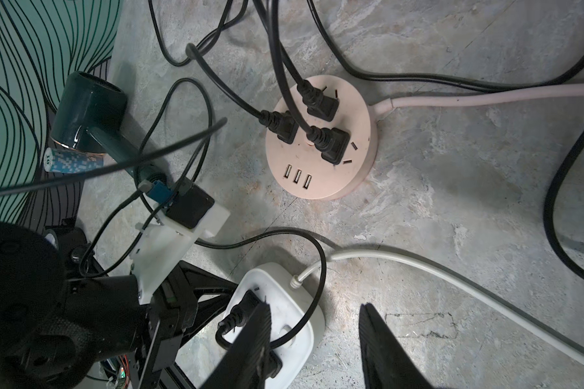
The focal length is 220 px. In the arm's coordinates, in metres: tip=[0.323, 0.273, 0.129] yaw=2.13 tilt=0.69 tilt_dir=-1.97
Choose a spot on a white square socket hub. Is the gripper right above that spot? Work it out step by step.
White square socket hub: at (266, 280)
Going straight down, the gripper lands at: (369, 260)
Offset right in the picture ≈ -0.098 m
Offset up in the picture ≈ -0.023 m
Picture right, in the arm's axes = (cos(yaw), sin(yaw)) = (cos(2.13), sin(2.13)) = (-0.531, 0.848)
Picture up, in the arm's axes = (-sin(yaw), cos(yaw)) = (-0.848, -0.531)
Move = offset right × picture right + offset up × picture up = -0.098 × (-0.531, 0.848) + (-0.023) × (-0.848, -0.531) = (0.072, -0.071) m
Target = tip + move = (0.323, 0.273) + (0.072, -0.071) = (0.395, 0.202) m
Length of the move = √(0.072² + (-0.071)²) = 0.101 m
Lined up (within 0.02 m)? 0.101 ≥ 0.02, so no
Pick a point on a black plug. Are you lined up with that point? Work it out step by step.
Black plug: at (322, 106)
Going straight down, the gripper lands at: (369, 260)
Offset right in the picture ≈ -0.027 m
Offset up in the picture ≈ 0.126 m
Picture right, in the arm's axes = (cos(yaw), sin(yaw)) = (cos(2.13), sin(2.13)) = (-0.531, 0.848)
Picture up, in the arm's axes = (-sin(yaw), cos(yaw)) = (-0.848, -0.531)
Move = offset right × picture right + offset up × picture up = -0.027 × (-0.531, 0.848) + 0.126 × (-0.848, -0.531) = (-0.093, -0.090) m
Target = tip + move = (0.323, 0.273) + (-0.093, -0.090) = (0.230, 0.183) m
Length of the move = √((-0.093)² + (-0.090)²) = 0.129 m
Lined up (within 0.02 m)? 0.129 ≥ 0.02, so no
